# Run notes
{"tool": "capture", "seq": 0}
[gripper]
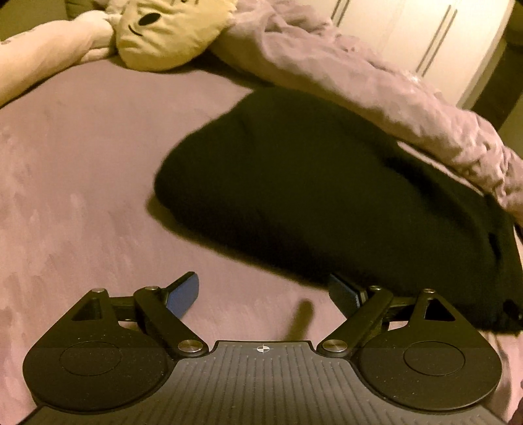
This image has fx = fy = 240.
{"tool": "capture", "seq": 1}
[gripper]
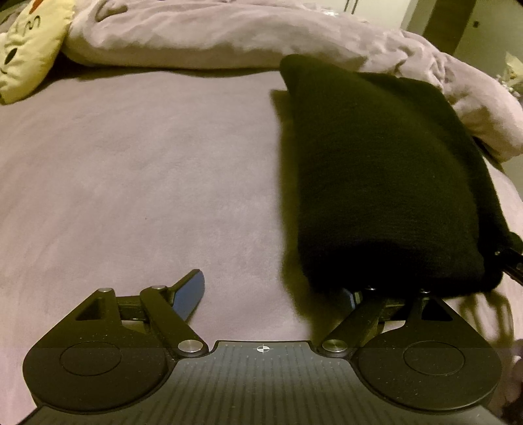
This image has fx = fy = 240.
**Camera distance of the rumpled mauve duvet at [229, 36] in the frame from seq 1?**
31.1 cm.

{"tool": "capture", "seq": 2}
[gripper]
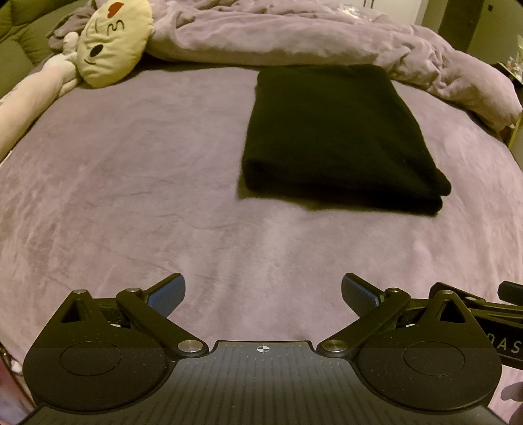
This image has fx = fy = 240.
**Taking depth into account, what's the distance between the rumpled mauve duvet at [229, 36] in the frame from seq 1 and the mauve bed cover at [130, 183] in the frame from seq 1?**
29.1 cm.

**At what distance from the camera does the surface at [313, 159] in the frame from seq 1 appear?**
14.7 cm.

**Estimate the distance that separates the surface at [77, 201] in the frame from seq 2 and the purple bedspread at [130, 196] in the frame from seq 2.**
9.1 cm.

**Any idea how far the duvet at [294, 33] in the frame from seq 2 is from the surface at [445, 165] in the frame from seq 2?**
44.2 cm.

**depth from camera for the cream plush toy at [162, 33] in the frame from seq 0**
31.7 cm.

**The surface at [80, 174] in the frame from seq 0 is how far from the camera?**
18.3 cm.

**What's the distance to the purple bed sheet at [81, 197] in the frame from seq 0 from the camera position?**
16.9 cm.

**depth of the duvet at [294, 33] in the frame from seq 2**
45.8 cm.

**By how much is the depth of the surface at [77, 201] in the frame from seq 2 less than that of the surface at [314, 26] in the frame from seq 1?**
5.2 cm.

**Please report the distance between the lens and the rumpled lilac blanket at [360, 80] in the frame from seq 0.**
38.3 cm.

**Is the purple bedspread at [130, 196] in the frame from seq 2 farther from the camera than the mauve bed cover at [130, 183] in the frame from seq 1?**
Yes.

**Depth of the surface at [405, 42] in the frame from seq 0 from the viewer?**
128.4 cm.

